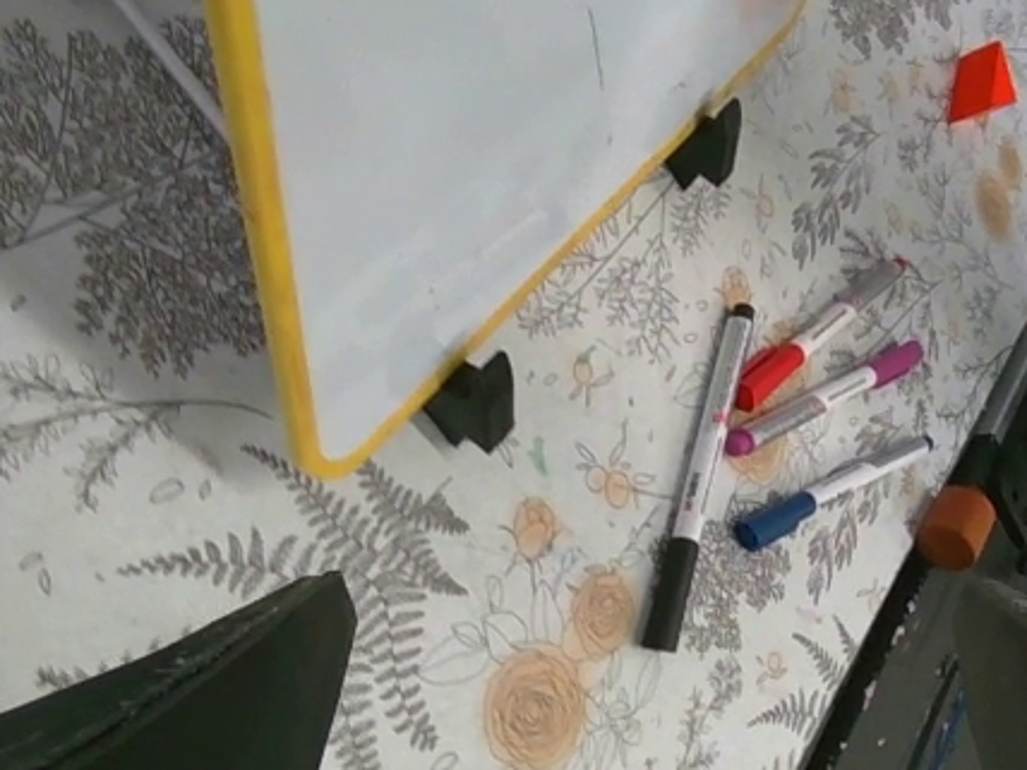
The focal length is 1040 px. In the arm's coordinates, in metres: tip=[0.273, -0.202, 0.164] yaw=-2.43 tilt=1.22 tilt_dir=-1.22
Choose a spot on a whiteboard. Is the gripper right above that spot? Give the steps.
Whiteboard: pixel (483, 44)
Spot straight below the gripper: (229, 636)
Error right in the image ~ 0.006 m
Error up in the image ~ 0.122 m
Image right, in the arm's axes = (cos(yaw), sin(yaw)) = (cos(-2.43), sin(-2.43)) = (-0.757, -0.653)
Image up, in the arm's axes = (-sin(yaw), cos(yaw)) = (0.653, -0.757)
Move = error right * image right + error up * image up = 0.006 * (-0.757, -0.653) + 0.122 * (0.653, -0.757) = (0.075, -0.096) m
Goal = tip + move = (0.273, -0.202) + (0.075, -0.096) = (0.348, -0.298) m
Length of the move = sqrt(0.075**2 + (-0.096)**2) = 0.122 m
Lined up (within 0.02 m)? 0.122 >= 0.02, so no
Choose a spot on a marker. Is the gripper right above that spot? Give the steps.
Marker: pixel (697, 488)
Spot straight below the gripper: (229, 636)
Error right in the image ~ 0.160 m
Error up in the image ~ 0.059 m
Image right, in the arm's axes = (cos(yaw), sin(yaw)) = (cos(-2.43), sin(-2.43)) = (-0.757, -0.653)
Image up, in the arm's axes = (-sin(yaw), cos(yaw)) = (0.653, -0.757)
Move = error right * image right + error up * image up = 0.160 * (-0.757, -0.653) + 0.059 * (0.653, -0.757) = (-0.083, -0.149) m
Goal = tip + move = (0.273, -0.202) + (-0.083, -0.149) = (0.190, -0.351) m
Length of the move = sqrt((-0.083)**2 + (-0.149)**2) = 0.171 m
Lined up (within 0.02 m)? 0.171 >= 0.02, so no
